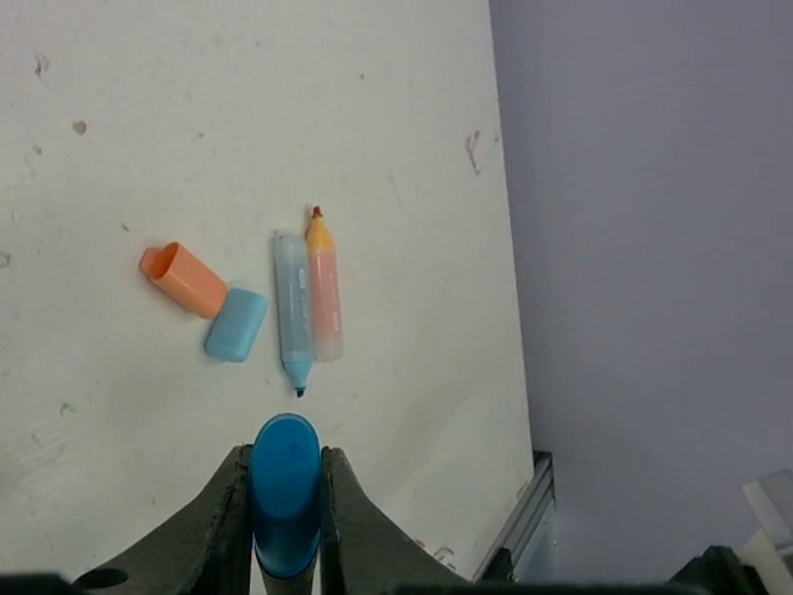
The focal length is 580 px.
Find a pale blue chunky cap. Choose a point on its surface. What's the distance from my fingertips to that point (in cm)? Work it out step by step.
Where the fingertips would meet: at (298, 455), depth ≈ 14.8 cm
Pale blue chunky cap: at (235, 324), depth ≈ 31.6 cm
Ahead = object depth − fingertip depth = 31.6 − 14.8 = 16.8 cm
Right of the fingertips ≈ -4.3 cm
Down from the fingertips ≈ -4.3 cm
Total distance = √(ahead² + right² + down²) = √(16.8² + (-4.3)² + (-4.3)²) = 17.9 cm
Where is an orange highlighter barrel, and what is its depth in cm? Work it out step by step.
Position in the image: (321, 296)
Edges: (317, 206), (330, 359)
Apparent size = √((330 − 317)² + (359 − 206)²) = 154 px
Actual size ≈ 10.3 cm
Distance = focal length × actual size ÷ apparent size = 580 × 10.3 ÷ 154 = 38.8 cm
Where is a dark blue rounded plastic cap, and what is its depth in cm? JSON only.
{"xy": [287, 496], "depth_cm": 12.0}
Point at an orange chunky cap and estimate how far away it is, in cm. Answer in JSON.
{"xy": [184, 280], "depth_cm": 28.4}
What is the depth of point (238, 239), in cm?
33.7
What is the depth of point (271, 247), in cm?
36.0
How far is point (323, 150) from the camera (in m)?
0.398
